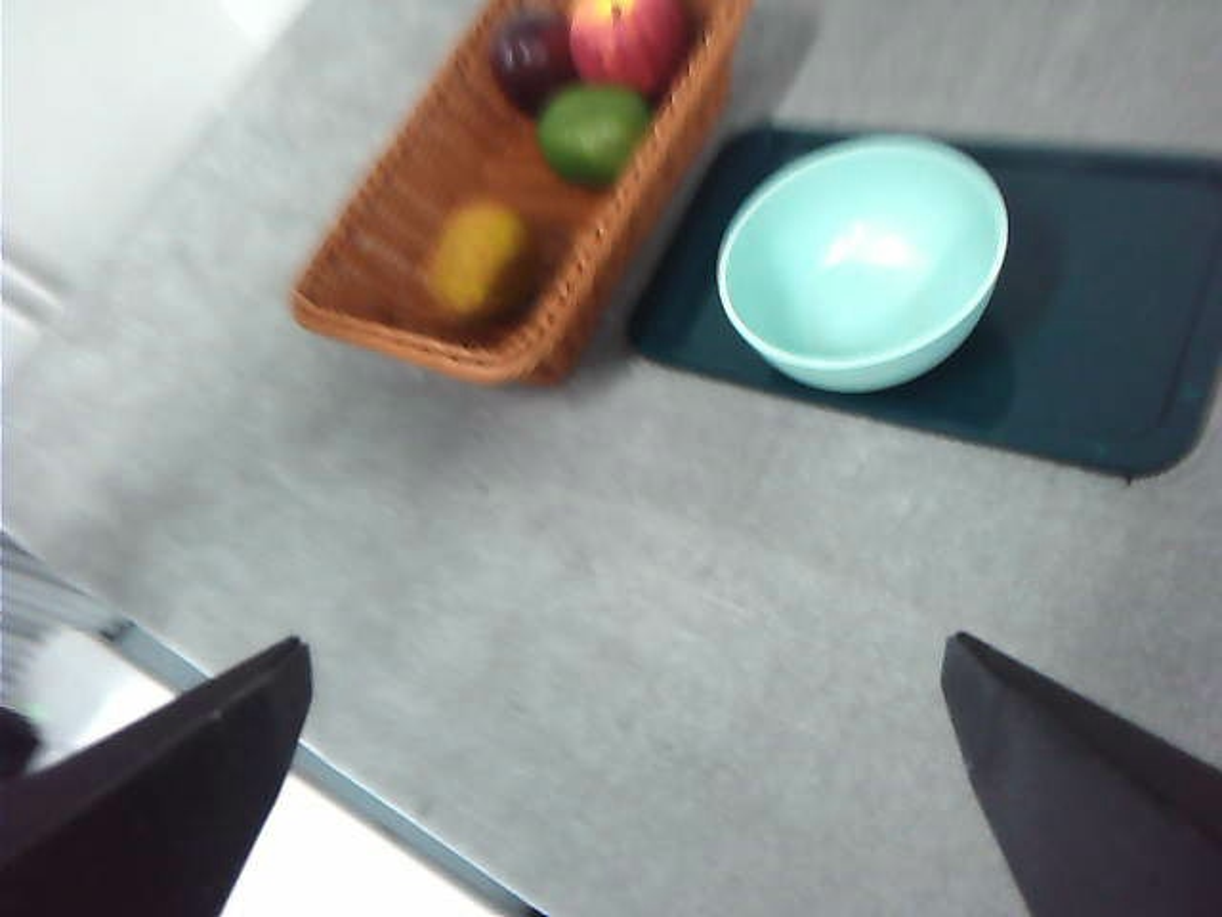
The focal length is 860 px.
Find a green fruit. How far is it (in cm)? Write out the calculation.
Pixel: (592, 128)
Endpoints: (561, 176), (616, 86)
Size in the image = sqrt((616 - 561)**2 + (176 - 86)**2) = 105 px
True size ~ 5.7 cm
Depth = focal length * true size / size in the image = 860 * 5.7 / 105 = 46.7 cm
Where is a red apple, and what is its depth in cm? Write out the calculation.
Pixel: (631, 42)
Endpoints: (571, 48), (686, 48)
Size in the image = 686 - 571 = 115 px
True size ~ 6.5 cm
Depth = focal length * true size / size in the image = 860 * 6.5 / 115 = 48.6 cm
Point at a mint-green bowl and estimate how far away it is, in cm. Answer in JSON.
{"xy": [860, 266], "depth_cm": 42.2}
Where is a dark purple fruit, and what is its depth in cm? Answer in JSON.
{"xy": [531, 58], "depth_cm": 51.1}
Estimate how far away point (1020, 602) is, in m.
0.34
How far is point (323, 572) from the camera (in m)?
0.48
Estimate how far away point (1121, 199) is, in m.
0.40
